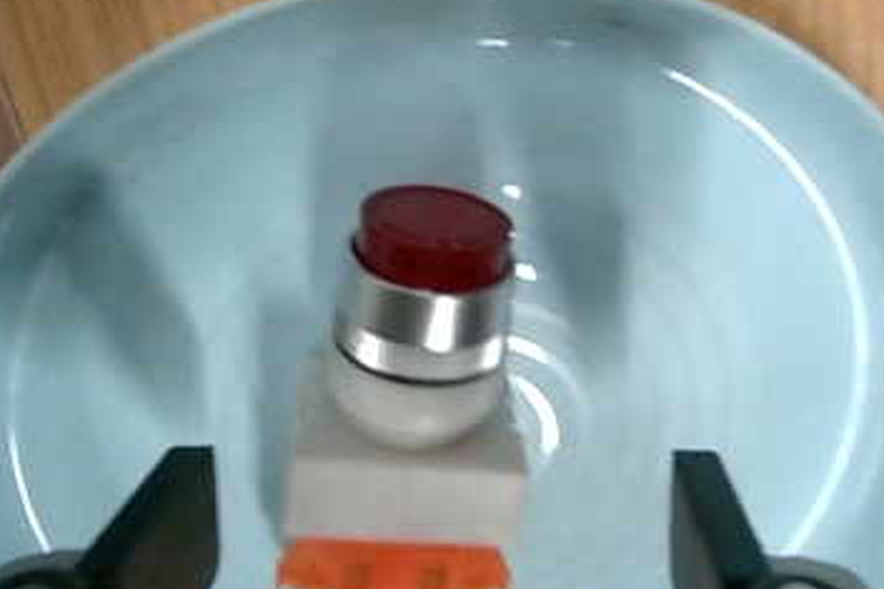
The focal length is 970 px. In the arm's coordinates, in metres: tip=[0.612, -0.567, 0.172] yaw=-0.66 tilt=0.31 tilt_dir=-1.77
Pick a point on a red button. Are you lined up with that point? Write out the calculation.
Red button: at (409, 419)
Where the gripper would land: (442, 520)
Offset right in the picture ~ -0.005 m
Offset up in the picture ~ 0.025 m
Picture right, in the arm's axes = (cos(yaw), sin(yaw)) = (cos(-0.66), sin(-0.66)) = (0.790, -0.613)
Picture up, in the arm's axes = (-sin(yaw), cos(yaw)) = (0.613, 0.790)
Move = offset right * picture right + offset up * picture up = -0.005 * (0.790, -0.613) + 0.025 * (0.613, 0.790) = (0.011, 0.023) m
New position = tip + move = (0.612, -0.567) + (0.011, 0.023) = (0.623, -0.544) m
Length of the move = sqrt(0.011**2 + 0.023**2) = 0.025 m
Lined up (within 0.02 m)? 0.025 >= 0.02, so no
